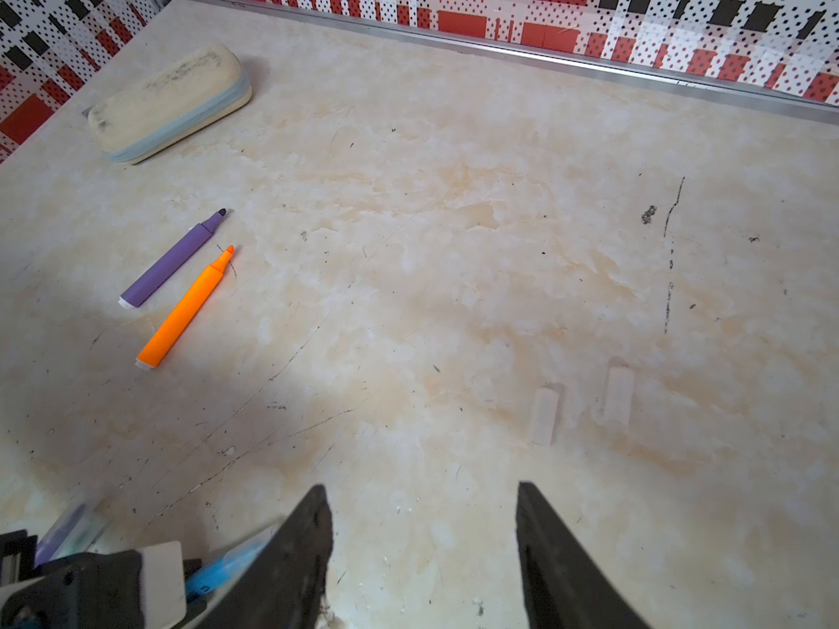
forward fingertip travel left to the loose caps:
13 centimeters
the loose caps offset left or right of the jaws:
9 centimeters right
